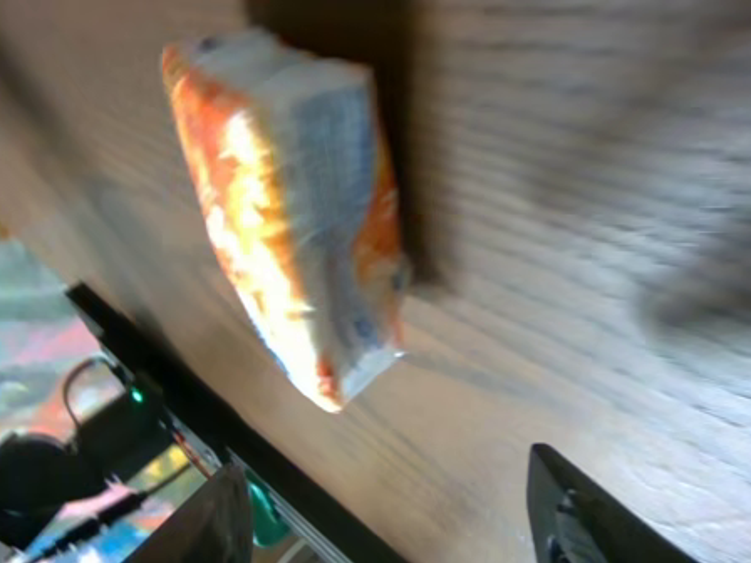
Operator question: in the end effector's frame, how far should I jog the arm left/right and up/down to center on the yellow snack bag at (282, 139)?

1.4 centimetres left, then 5.9 centimetres up

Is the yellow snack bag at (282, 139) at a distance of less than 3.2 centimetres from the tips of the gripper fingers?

no

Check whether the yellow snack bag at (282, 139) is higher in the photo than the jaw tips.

yes

